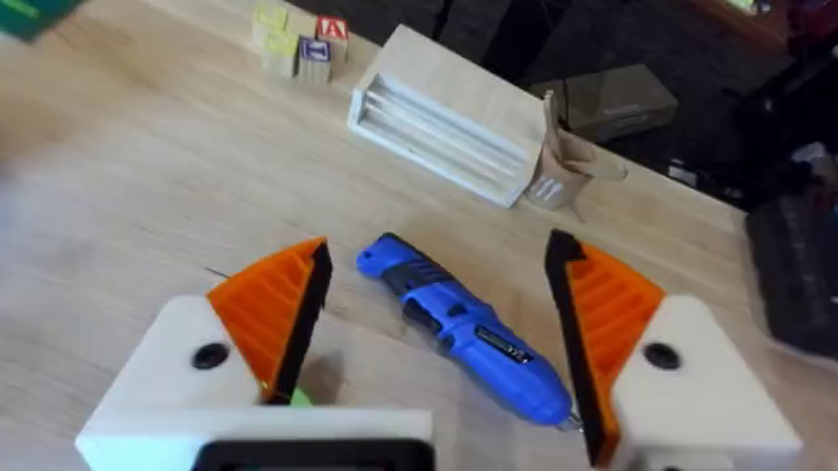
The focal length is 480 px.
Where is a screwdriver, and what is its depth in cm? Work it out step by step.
Position in the image: (466, 326)
Opposite edges: (375, 242), (569, 428)
Apparent span = √((569 - 375)² + (428 - 242)²) = 269 px
Physical span ≈ 22.4 cm
Depth = focal length × physical span / apparent span = 480 × 22.4 / 269 = 40.0 cm
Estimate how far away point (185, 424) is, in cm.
9.5
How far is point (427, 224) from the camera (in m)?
0.467
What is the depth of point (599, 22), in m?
2.585
